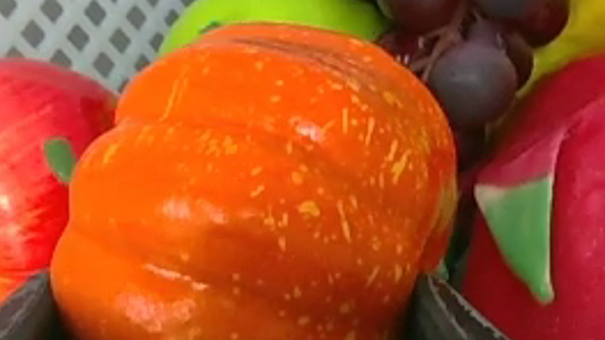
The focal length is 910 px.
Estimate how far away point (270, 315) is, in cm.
11.8
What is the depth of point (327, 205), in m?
0.120
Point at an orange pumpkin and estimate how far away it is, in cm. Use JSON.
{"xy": [242, 198], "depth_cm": 11.7}
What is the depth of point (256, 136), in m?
0.122
